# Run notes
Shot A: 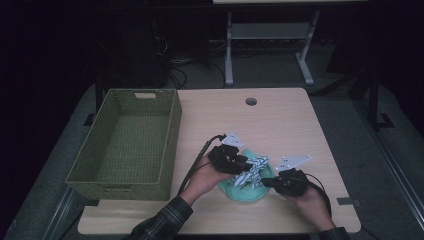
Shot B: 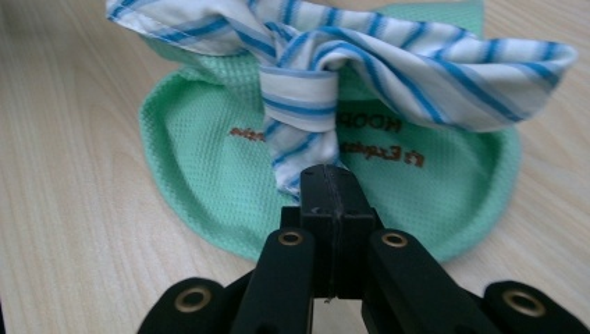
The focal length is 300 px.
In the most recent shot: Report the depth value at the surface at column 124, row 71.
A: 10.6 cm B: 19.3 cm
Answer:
B: 19.3 cm
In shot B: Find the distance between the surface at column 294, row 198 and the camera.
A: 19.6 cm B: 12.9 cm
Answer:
B: 12.9 cm
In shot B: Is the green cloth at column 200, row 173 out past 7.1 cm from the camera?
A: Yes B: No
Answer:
A: Yes
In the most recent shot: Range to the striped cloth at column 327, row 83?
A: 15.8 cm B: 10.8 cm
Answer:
B: 10.8 cm
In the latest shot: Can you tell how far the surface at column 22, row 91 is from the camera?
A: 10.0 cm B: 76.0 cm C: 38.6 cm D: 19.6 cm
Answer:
D: 19.6 cm
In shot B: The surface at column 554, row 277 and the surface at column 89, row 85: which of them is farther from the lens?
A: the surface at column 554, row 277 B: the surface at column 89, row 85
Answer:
B: the surface at column 89, row 85
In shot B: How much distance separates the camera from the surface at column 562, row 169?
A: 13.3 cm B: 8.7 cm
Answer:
A: 13.3 cm
